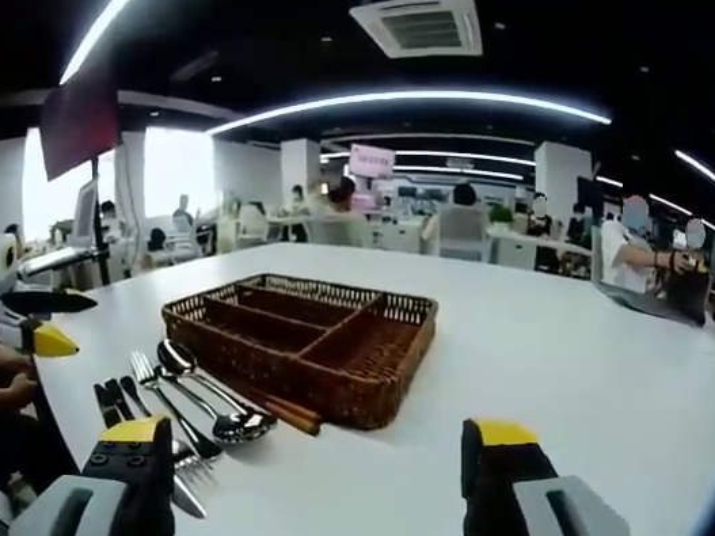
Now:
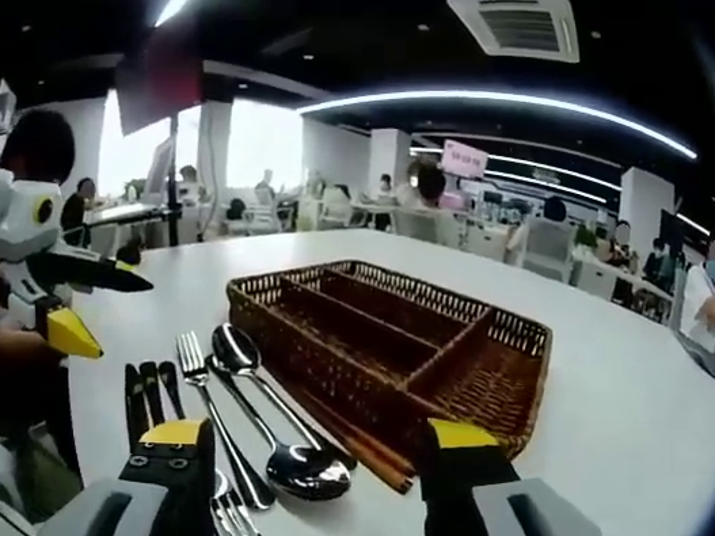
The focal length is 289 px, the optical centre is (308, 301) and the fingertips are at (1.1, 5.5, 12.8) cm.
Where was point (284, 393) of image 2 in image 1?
[218, 382]
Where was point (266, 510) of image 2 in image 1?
[216, 459]
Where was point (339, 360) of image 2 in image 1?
[252, 348]
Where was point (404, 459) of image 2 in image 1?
[312, 411]
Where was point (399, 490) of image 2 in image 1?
[311, 433]
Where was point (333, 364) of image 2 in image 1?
[249, 353]
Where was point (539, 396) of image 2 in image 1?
[416, 353]
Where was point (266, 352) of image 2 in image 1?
[200, 356]
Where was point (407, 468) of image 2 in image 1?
[315, 417]
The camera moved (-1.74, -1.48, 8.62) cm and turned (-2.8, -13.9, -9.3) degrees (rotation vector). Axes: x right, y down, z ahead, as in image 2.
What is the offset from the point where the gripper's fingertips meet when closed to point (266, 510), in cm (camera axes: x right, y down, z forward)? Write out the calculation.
Match in image 1: (216, 459)
Lens distortion: too large to triangulate
Depth by eye ≈ 13.8 cm
Right of the camera ≈ -2.5 cm
Down from the camera ≈ 12.6 cm
From the fingertips = (right, down, depth) − fingertips = (-2.5, 12.6, 13.8) − (1.1, 5.5, 12.8) = (-3.6, 7.1, 1.0) cm
Between the fingers? no
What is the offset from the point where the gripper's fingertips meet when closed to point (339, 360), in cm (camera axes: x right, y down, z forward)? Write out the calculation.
Match in image 1: (252, 348)
Lens distortion: small
Without the rotation = (252, 348) rotated by (2.8, 13.9, 9.3) degrees = (317, 329)
Parallax in y = 329 − 360 = -31 px
Pixels from centre = 329 − 301 = 28 px
Depth = (focal length × move down − pixels from centre × move ahead) ÷ parallax = (289 × (-1.48) − 28 × 8.62) ÷ (-31) = (-427.72 − 241.36) ÷ (-31) = -669.08 ÷ (-31) = 21.6 cm
Right of the camera = (x − centre x) × depth ÷ focal length = (339 − 308) × 21.6 ÷ 289 = 2.3 cm
Down from the camera = (y − centre y) × depth ÷ focal length = (360 − 301) × 21.6 ÷ 289 = 4.4 cm
From the fingertips = (right, down, depth) − fingertips = (2.3, 4.4, 21.6) − (1.1, 5.5, 12.8) = (1.2, -1.1, 8.8) cm
Between the fingers? no
